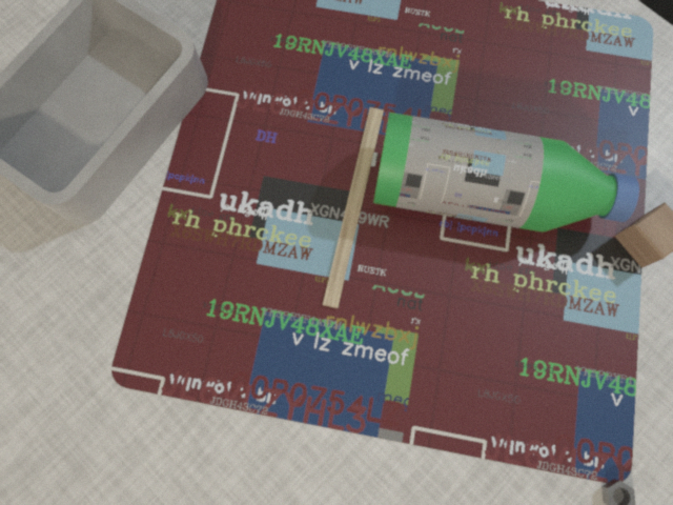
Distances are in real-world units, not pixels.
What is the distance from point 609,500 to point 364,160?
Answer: 267 millimetres
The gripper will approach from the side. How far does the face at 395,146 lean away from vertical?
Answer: 81 deg
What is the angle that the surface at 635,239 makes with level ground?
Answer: 90 deg
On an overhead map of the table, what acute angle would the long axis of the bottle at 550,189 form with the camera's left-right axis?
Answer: 10 deg
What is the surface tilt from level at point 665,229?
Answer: 0 deg
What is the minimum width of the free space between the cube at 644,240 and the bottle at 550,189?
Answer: 6 millimetres
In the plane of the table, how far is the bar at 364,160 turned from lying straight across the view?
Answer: 77 deg
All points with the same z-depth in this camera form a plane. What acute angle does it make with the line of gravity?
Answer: 75 deg
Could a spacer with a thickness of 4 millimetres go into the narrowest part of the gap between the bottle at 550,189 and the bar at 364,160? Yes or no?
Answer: yes
